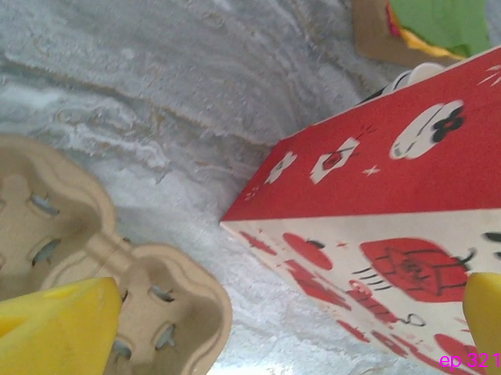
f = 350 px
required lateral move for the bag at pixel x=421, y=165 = right
